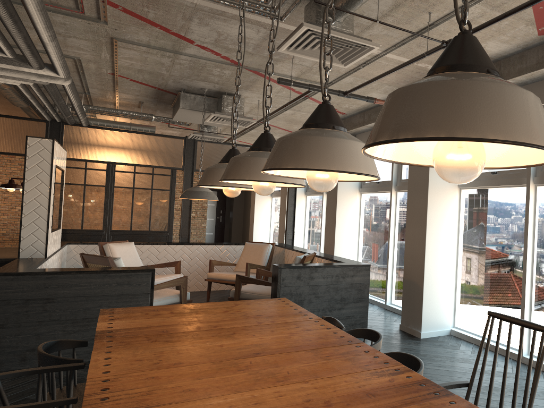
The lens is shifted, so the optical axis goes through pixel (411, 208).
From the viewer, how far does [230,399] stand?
151 cm

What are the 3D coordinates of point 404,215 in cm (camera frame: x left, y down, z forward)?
(12, 11, 676)

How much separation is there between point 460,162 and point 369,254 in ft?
22.8

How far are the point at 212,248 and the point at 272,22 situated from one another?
667 centimetres

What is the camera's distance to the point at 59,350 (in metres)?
2.29

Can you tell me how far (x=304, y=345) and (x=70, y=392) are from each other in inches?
40.0

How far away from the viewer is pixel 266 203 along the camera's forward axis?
41.1 feet

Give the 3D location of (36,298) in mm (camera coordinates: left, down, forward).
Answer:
(3226, 778, 3803)

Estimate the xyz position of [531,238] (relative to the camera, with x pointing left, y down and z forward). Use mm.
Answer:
(-1246, 316, 4609)

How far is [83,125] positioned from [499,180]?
687 centimetres

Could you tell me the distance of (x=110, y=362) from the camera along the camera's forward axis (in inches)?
71.5

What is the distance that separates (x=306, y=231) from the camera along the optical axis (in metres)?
10.3

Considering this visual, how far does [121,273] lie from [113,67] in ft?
9.17

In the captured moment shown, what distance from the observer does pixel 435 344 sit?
5067 millimetres

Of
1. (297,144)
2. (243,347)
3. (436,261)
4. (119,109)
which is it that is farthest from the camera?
(119,109)

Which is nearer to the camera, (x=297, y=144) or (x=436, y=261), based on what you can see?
(x=297, y=144)

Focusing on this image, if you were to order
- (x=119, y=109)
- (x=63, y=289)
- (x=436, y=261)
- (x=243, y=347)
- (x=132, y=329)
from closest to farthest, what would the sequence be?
(x=243, y=347), (x=132, y=329), (x=63, y=289), (x=436, y=261), (x=119, y=109)

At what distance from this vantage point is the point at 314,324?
8.47ft

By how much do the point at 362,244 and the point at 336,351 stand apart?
5.79 m

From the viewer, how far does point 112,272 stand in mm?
4096

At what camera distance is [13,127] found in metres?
6.86

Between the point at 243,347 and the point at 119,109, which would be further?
the point at 119,109

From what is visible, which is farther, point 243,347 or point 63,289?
point 63,289
